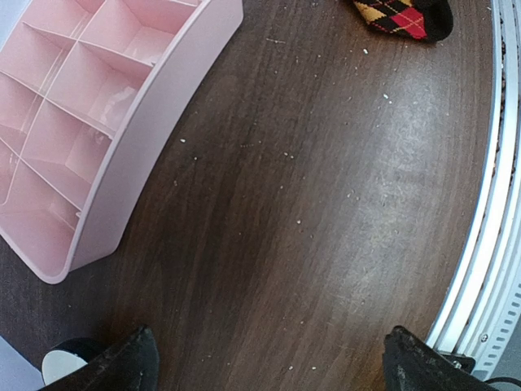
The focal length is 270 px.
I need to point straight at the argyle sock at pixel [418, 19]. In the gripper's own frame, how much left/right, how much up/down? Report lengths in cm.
Right 15.3cm; up 17.3cm.
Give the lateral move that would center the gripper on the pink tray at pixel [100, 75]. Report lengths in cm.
Left 17.5cm.
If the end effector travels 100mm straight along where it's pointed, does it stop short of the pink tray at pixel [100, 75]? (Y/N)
Y.
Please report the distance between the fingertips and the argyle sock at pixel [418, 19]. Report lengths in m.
0.311m.
